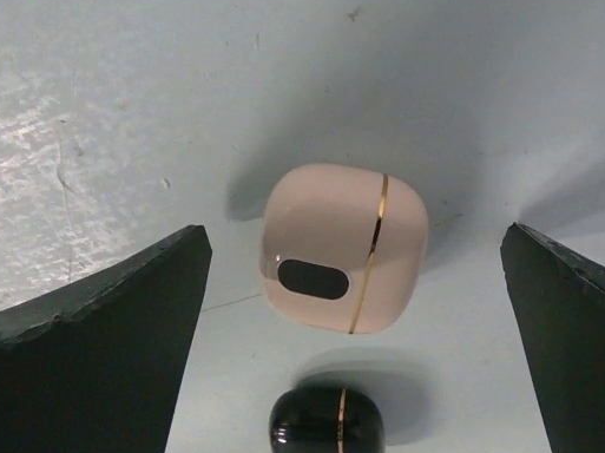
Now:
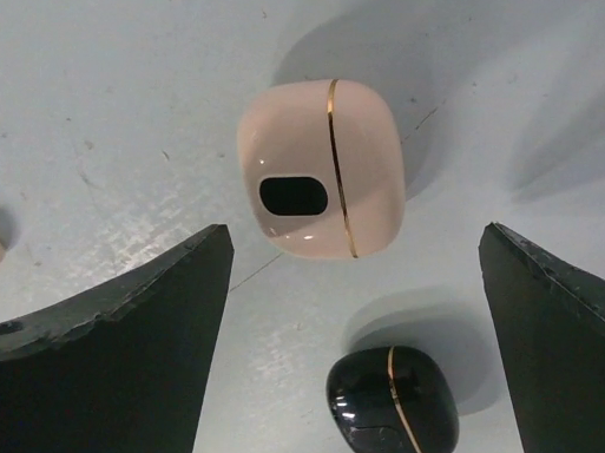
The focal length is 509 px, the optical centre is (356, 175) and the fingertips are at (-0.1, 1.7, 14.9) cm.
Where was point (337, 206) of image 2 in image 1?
[354, 299]
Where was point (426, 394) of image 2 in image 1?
[364, 439]
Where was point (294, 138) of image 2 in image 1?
[333, 229]
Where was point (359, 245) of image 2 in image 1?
[358, 328]
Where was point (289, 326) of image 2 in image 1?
[243, 354]
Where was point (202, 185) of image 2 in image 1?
[197, 219]
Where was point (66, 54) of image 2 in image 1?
[80, 58]
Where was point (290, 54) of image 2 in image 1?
[341, 131]
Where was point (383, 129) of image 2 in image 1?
[420, 237]
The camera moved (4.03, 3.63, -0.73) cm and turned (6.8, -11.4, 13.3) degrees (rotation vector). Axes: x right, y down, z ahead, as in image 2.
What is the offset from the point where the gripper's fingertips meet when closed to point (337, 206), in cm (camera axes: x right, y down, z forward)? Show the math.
Same point in image 1: (354, 299)
Lens distortion: small
With the camera's turn undone = (354, 299) rotated by (-6.8, 11.4, -13.3) degrees = (496, 354)
Parallax in x = 496 − 337 = 159 px
Pixels from centre = 496 − 356 = 140 px
Depth = (focal length × move right − pixels from centre × move ahead) / parallax = (509 × 4.03 − 140 × (-0.73)) / 159 = (2051.27 − (-102.2)) / 159 = 2153.47 / 159 = 13.5 cm
Right of the camera = (x − centre x) × depth / focal length = (337 − 356) × 13.5 / 509 = -0.5 cm
Down from the camera = (y − centre y) × depth / focal length = (206 − 175) × 13.5 / 509 = 0.8 cm
From the fingertips = (right, down, depth) − fingertips = (-0.5, 0.8, 13.5) − (-0.1, 1.7, 14.9) = (-0.4, -0.9, -1.4) cm
Is that point where the fingertips would close? maybe
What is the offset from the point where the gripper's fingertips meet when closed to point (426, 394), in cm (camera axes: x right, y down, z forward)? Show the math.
Same point in image 1: (364, 439)
Lens distortion: small
With the camera's turn undone = (364, 439) rotated by (-6.8, 11.4, -13.3) degrees = (547, 510)
Parallax in x = 547 − 426 = 121 px
Pixels from centre = 547 − 356 = 191 px
Depth = (focal length × move right − pixels from centre × move ahead) / parallax = (509 × 4.03 − 191 × (-0.73)) / 121 = (2051.27 − (-139.43)) / 121 = 2190.7 / 121 = 18.1 cm
Right of the camera = (x − centre x) × depth / focal length = (426 − 356) × 18.1 / 509 = 2.5 cm
Down from the camera = (y − centre y) × depth / focal length = (394 − 175) × 18.1 / 509 = 7.8 cm
From the fingertips = (right, down, depth) − fingertips = (2.5, 7.8, 18.1) − (-0.1, 1.7, 14.9) = (2.6, 6.1, 3.2) cm
Is that point where the fingertips would close? no
